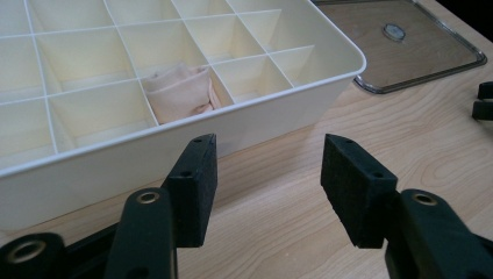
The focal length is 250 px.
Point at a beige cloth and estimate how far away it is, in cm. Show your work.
Location: (180, 93)
Endpoints: (151, 103), (211, 81)
Size in pixels = √((211 − 151)² + (103 − 81)²) = 64 px
Real size ≈ 4.6 cm
Depth = focal length × real size / size in pixels = 250 × 4.6 / 64 = 18.0 cm
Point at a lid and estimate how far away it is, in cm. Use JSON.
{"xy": [416, 51], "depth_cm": 39.3}
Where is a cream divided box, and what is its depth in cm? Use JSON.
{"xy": [87, 148], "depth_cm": 11.8}
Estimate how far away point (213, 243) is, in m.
0.18
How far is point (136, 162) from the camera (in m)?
0.15
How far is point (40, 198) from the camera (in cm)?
13.4
